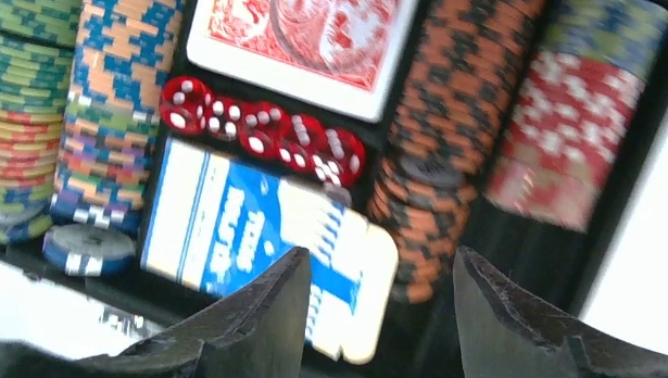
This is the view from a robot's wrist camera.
<question>From the viewpoint of this shot, is the spot at pixel (66, 122) under 3 in away?</question>
<answer>No.</answer>
<question>Of the two, the spot at pixel (544, 98) and the spot at pixel (24, 146), which one is farther back? Tell me briefly.</question>
<answer>Looks like the spot at pixel (24, 146).</answer>
<question>Is the spot at pixel (644, 68) more in the foreground than the spot at pixel (367, 208)?</question>
<answer>Yes.</answer>
<question>What's the camera's distance to the spot at pixel (254, 109), in inches? Answer in a sentence.</question>
<answer>The camera is 8.3 in from the spot at pixel (254, 109).</answer>
<question>what is distance of the spot at pixel (197, 50) to the camera
(Unit: inches) Tell me briefly.</question>
<answer>Maybe 8.4 in.</answer>
